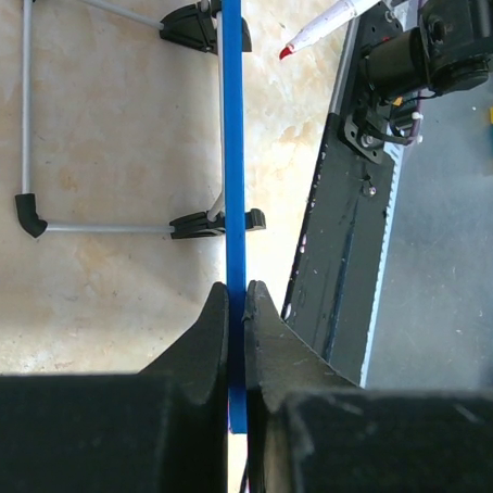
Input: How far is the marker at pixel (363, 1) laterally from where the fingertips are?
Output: right 48mm
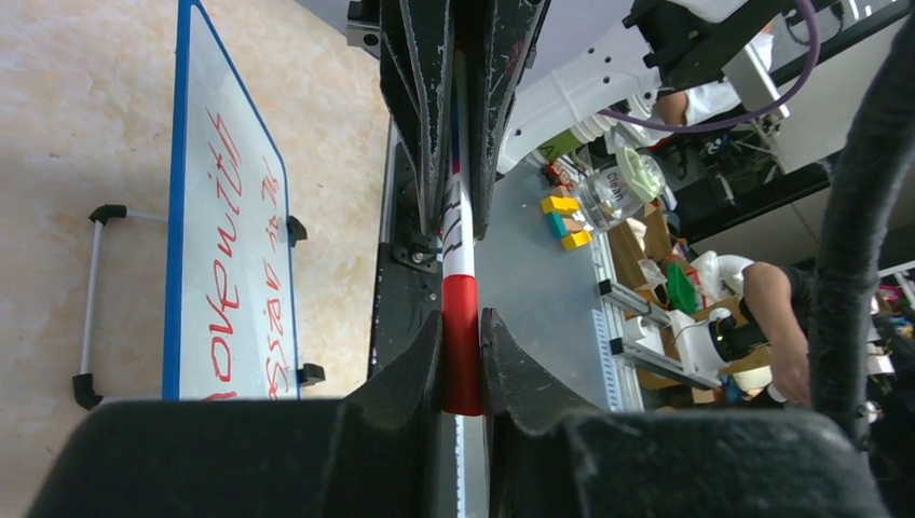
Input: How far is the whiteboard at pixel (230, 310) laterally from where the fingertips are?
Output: left 140mm
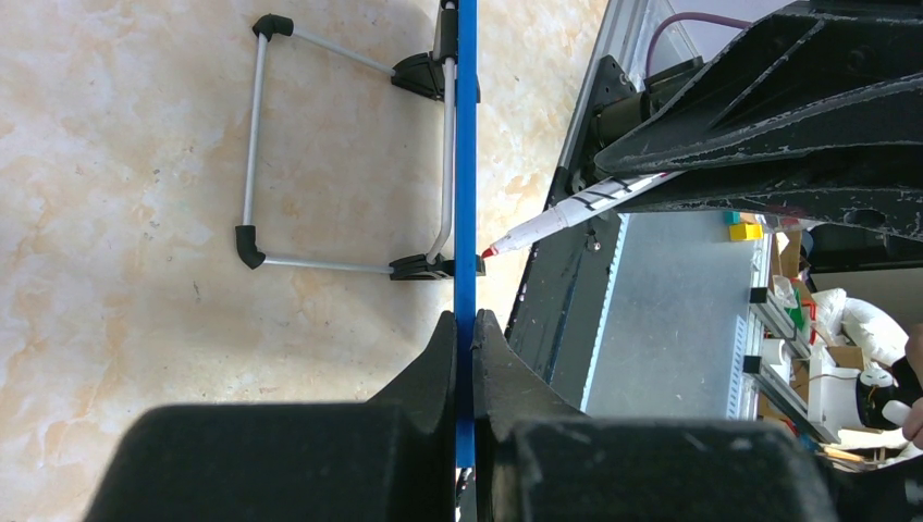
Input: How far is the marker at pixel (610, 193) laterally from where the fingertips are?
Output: right 50mm
